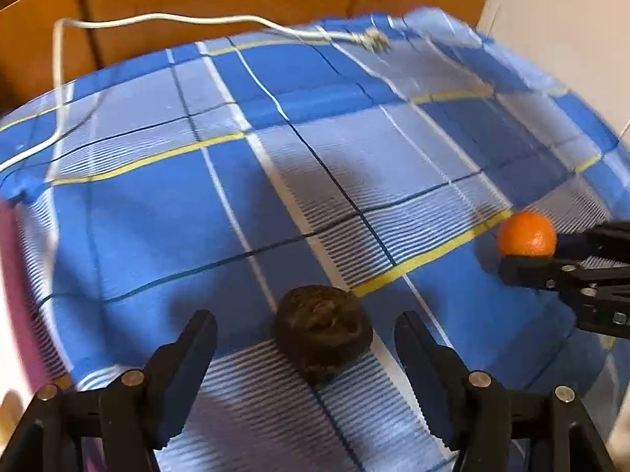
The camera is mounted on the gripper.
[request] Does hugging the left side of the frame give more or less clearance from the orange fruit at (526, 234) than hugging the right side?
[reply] more
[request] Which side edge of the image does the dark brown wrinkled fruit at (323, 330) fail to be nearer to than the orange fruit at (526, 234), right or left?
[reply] right
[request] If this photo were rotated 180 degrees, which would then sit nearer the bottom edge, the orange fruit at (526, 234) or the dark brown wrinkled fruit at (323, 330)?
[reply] the orange fruit
